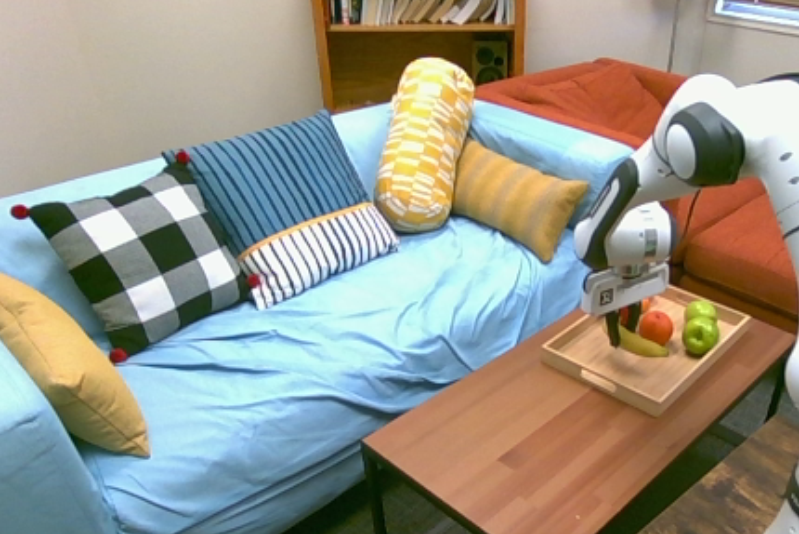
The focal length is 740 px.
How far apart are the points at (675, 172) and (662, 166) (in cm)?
2.2
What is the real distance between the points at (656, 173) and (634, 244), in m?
0.19
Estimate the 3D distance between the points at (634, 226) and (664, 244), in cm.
6.2
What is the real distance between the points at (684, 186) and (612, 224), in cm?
14.0
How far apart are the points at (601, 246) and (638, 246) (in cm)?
7.1
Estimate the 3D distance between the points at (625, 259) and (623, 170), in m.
0.18
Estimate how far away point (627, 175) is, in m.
1.11
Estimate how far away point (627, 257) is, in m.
1.26
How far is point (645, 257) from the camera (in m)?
1.27
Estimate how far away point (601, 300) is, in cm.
140.3
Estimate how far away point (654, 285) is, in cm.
146.6
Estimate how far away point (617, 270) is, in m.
1.39
